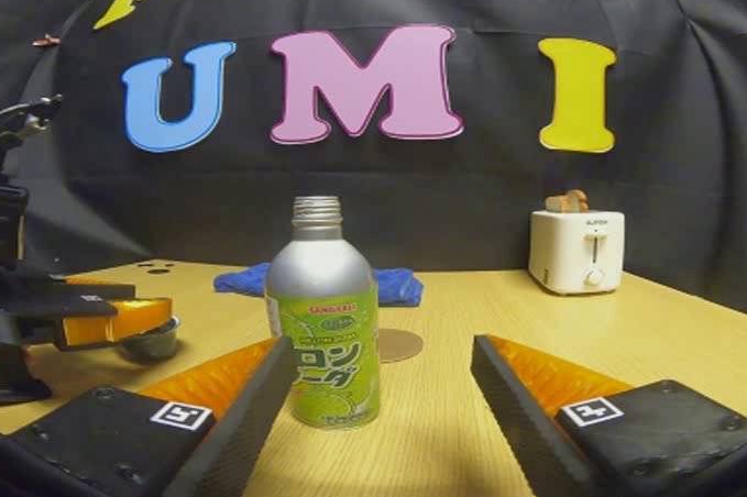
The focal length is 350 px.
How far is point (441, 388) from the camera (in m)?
0.262
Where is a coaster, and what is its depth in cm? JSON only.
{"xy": [401, 344], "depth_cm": 35.8}
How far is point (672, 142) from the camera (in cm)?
56.2
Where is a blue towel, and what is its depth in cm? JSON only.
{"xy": [401, 286], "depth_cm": 53.9}
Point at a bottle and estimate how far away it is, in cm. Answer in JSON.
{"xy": [321, 291], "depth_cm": 17.4}
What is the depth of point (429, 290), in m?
0.568
